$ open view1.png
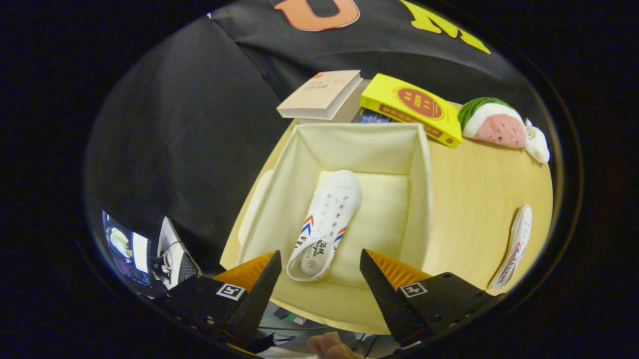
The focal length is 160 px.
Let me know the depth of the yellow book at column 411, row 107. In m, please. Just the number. 0.295
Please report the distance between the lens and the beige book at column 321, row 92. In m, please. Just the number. 0.341
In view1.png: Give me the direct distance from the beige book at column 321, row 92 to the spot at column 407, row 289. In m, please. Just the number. 0.437
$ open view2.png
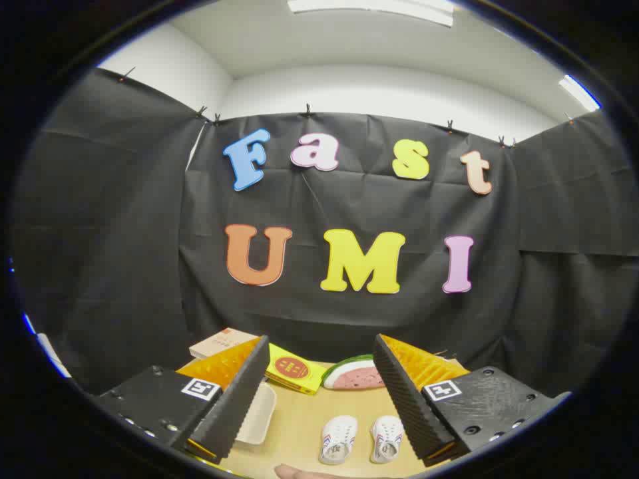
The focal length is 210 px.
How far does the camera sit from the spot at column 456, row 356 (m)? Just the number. 0.731
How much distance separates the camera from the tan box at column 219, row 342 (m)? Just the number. 0.646
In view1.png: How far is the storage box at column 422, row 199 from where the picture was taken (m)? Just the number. 0.166
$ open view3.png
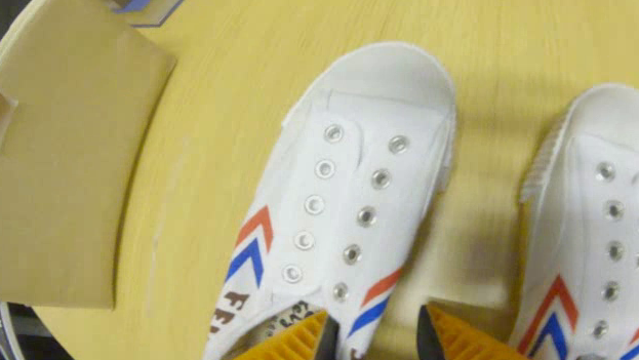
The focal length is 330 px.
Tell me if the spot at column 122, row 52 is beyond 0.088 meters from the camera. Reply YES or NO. YES
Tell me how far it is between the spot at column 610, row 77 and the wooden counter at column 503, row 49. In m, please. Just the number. 0.076
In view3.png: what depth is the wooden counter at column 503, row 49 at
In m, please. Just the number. 0.169
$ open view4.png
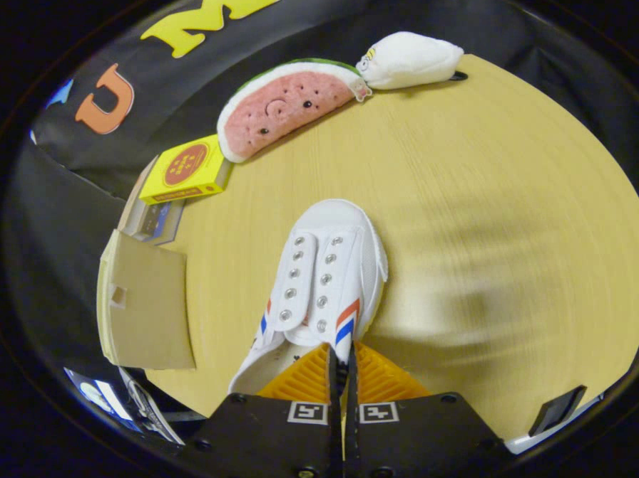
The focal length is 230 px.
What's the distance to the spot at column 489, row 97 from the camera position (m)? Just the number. 0.212
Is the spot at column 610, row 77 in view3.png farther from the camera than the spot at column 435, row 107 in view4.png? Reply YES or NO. NO
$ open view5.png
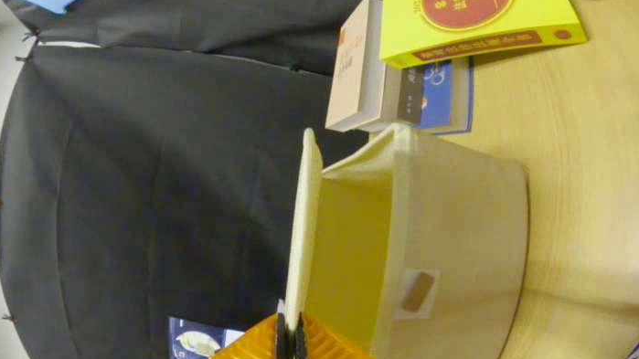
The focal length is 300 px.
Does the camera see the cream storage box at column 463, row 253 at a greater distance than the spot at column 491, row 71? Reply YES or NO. NO
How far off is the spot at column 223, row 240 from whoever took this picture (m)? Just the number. 0.897
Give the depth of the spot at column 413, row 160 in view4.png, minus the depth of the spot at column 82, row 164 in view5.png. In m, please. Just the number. -0.552
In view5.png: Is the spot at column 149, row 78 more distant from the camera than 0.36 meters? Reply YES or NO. YES
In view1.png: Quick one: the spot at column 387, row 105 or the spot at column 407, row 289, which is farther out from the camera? spot at column 387, row 105
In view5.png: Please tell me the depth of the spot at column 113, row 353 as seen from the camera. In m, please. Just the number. 0.858
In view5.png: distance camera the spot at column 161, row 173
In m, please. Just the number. 0.848
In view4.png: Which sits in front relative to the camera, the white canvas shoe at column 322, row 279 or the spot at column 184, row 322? white canvas shoe at column 322, row 279
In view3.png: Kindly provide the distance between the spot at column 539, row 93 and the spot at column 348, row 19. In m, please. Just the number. 0.151
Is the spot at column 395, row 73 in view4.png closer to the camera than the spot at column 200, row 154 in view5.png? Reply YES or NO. YES
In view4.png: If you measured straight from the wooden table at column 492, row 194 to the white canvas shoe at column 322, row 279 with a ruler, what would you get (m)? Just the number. 0.186
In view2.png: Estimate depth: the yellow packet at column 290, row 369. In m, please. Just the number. 0.605
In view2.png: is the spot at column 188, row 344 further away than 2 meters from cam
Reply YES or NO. NO
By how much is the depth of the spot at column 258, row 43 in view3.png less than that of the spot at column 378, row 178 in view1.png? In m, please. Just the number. 0.064
